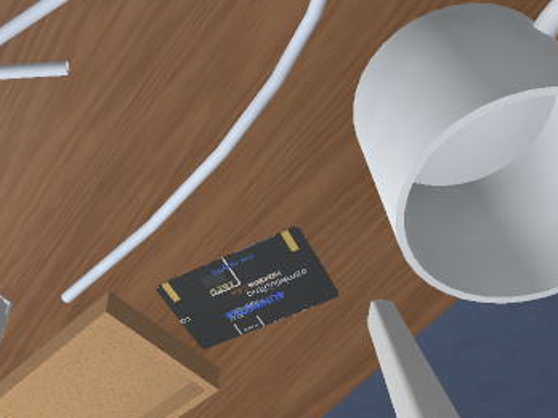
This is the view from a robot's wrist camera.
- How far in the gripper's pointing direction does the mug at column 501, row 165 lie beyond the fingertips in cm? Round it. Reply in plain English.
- 16cm.
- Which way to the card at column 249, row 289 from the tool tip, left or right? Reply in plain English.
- Right, no doubt.
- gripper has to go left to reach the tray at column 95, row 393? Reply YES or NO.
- YES
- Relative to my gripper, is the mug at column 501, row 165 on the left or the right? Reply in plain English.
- Right.
